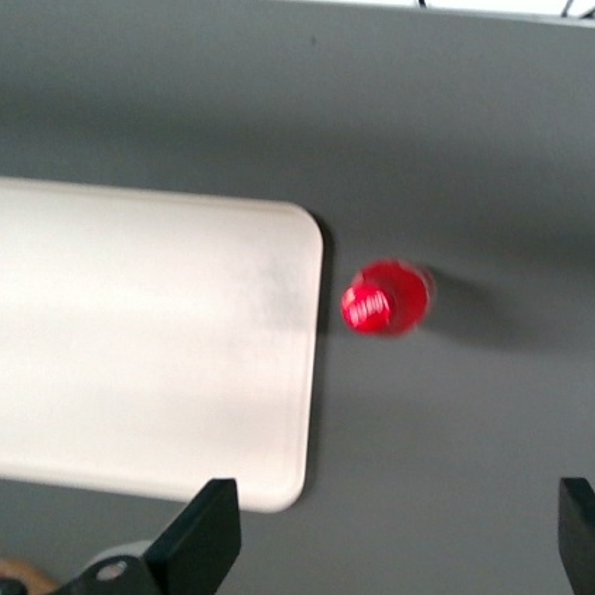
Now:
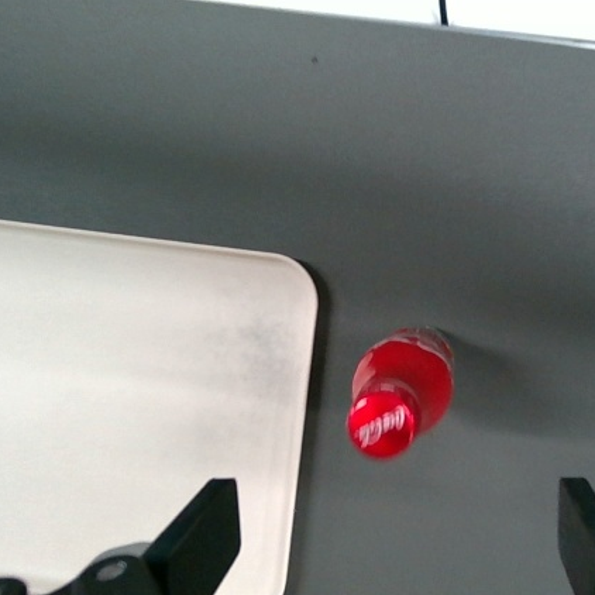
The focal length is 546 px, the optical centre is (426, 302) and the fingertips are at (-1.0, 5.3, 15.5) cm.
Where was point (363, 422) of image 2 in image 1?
[352, 304]
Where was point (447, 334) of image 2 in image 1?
[432, 269]
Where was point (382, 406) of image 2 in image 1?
[366, 294]
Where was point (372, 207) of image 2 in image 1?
[365, 163]
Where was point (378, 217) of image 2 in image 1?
[371, 172]
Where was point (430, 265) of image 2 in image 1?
[416, 211]
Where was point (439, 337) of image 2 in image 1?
[424, 269]
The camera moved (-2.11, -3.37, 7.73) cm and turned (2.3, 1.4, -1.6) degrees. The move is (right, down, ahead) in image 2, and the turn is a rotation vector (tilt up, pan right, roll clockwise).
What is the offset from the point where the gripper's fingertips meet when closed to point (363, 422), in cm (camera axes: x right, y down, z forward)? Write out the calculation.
Match in image 1: (352, 304)
Lens distortion: small
Corrected for the turn = (352, 304) rotated by (-2.3, -1.4, 1.6) degrees = (338, 324)
Shift in y = 324 − 422 = -98 px
Pixels from centre = 324 − 302 = 22 px
Depth = (focal length × move down − pixels from centre × move ahead) / shift = (546 × (-3.37) − 22 × 7.73) / (-98) = (-1840.02 − 170.06) / (-98) = -2010.08 / (-98) = 20.5 cm
Right of the camera = (x − centre x) × depth / focal length = (363 − 426) × 20.5 / 546 = -2.4 cm
Down from the camera = (y − centre y) × depth / focal length = (422 − 302) × 20.5 / 546 = 4.5 cm
Offset = (right, down, depth) − fingertips = (-2.4, 4.5, 20.5) − (-1.0, 5.3, 15.5) = (-1.4, -0.8, 5.0) cm
Between the fingers? no
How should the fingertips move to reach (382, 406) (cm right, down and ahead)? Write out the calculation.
Match in image 1: (366, 294)
Lens distortion: small
Corrected for the turn = (366, 294) rotated by (-2.3, -1.4, 1.6) degrees = (352, 314)
Shift in y = 314 − 406 = -92 px
Pixels from centre = 314 − 302 = 12 px
Depth = (focal length × move down − pixels from centre × move ahead) / shift = (546 × (-3.37) − 12 × 7.73) / (-92) = (-1840.02 − 92.76) / (-92) = -1932.78 / (-92) = 21.0 cm
Right of the camera = (x − centre x) × depth / focal length = (382 − 426) × 21.0 / 546 = -1.7 cm
Down from the camera = (y − centre y) × depth / focal length = (406 − 302) × 21.0 / 546 = 4.0 cm
Offset = (right, down, depth) − fingertips = (-1.7, 4.0, 21.0) − (-1.0, 5.3, 15.5) = (-0.7, -1.3, 5.5) cm
Between the fingers? no
